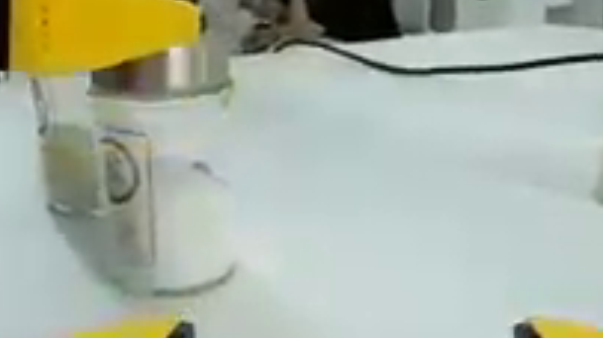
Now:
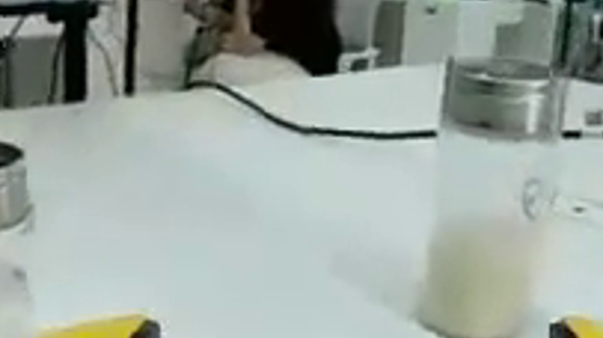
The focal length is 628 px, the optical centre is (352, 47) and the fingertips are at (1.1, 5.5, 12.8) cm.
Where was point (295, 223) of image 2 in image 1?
[443, 140]
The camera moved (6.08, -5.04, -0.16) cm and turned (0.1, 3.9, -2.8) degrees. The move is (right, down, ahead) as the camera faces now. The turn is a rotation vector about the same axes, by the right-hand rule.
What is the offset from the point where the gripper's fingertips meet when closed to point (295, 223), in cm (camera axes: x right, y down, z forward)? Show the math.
In image 1: (443, 140)
Lens distortion: small
With the camera's turn undone = (443, 140) rotated by (-0.1, -3.9, 2.8) degrees = (395, 144)
Parallax in x = 395 - 295 = 100 px
Pixels from centre = 395 - 352 = 43 px
Depth = (focal length · move right - pixels from centre · move ahead) / parallax = (628 · 6.08 - 43 · (-0.16)) / 100 = (3818.24 - (-6.88)) / 100 = 3825.12 / 100 = 38.3 cm
Right of the camera ≈ -3.6 cm
Down from the camera ≈ 11.1 cm
From the fingertips = (right, down, depth) - fingertips = (-3.6, 11.1, 38.3) - (1.1, 5.5, 12.8) = (-4.7, 5.6, 25.5) cm
Between the fingers? no
